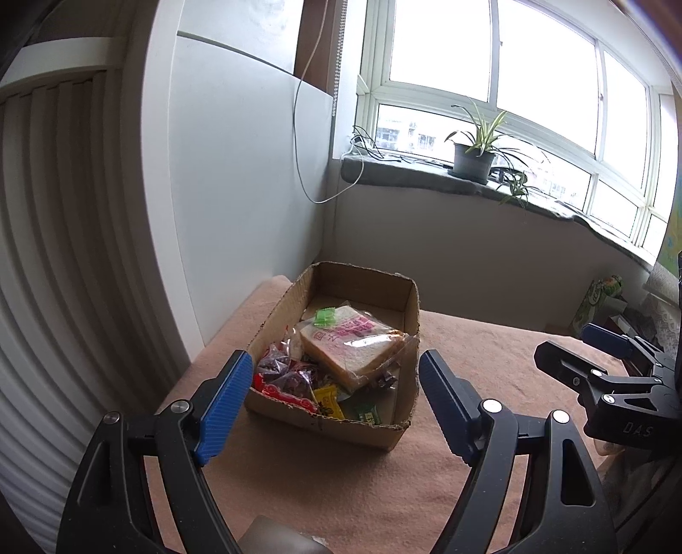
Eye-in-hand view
depth of the green packet seen at <369, 411>
256 millimetres
Depth to the potted plant seen at <473, 158>, please.
687 millimetres
Estimate the camera's range to the yellow packet seen at <328, 401>.
242 millimetres
